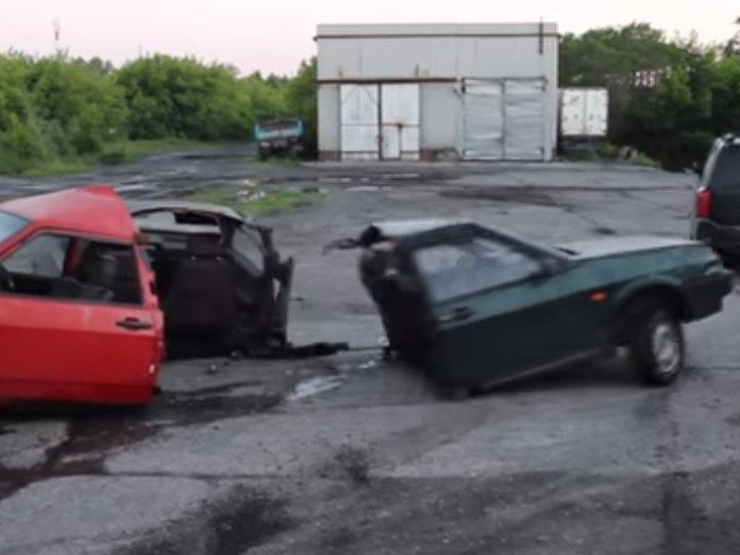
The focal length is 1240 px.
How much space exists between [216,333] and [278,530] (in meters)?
4.55

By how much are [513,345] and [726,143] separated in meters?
8.60

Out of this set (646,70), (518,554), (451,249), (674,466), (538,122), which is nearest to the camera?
(518,554)

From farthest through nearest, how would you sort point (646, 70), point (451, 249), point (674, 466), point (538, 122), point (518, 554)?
point (646, 70)
point (538, 122)
point (451, 249)
point (674, 466)
point (518, 554)

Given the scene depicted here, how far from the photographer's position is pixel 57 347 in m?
8.64

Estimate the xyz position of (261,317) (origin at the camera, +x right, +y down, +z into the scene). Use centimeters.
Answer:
(-97, 36, 1108)

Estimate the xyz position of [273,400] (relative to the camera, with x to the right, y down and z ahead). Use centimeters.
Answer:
(-76, 98, 983)

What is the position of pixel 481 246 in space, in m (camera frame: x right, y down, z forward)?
(0.88, -0.25, 9.69)

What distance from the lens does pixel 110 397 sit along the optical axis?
8962mm

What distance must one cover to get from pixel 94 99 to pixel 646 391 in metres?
53.5

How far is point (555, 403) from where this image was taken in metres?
9.70

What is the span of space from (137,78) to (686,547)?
2834 inches

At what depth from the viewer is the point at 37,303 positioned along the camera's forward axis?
8.72 metres

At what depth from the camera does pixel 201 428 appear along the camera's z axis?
29.2 feet

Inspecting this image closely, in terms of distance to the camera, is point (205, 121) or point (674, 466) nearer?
point (674, 466)

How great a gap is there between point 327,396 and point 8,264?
2676 millimetres

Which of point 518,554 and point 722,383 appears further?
point 722,383

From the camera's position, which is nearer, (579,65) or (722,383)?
(722,383)

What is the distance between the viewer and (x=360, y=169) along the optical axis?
47.9 metres

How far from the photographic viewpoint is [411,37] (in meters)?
53.1

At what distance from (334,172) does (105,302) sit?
120 feet

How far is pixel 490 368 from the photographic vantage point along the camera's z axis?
9582 mm

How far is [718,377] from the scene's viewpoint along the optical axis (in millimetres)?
10640
